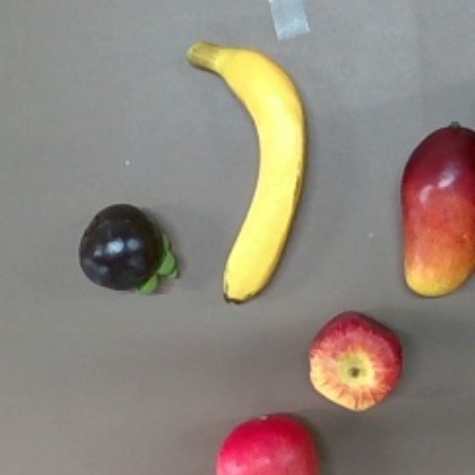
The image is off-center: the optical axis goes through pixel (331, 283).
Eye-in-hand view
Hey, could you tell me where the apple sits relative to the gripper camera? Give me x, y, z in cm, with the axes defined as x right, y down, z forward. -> 1.7, 5.4, 54.1
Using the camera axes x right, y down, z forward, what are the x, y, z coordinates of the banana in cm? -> -4.9, -8.4, 54.4
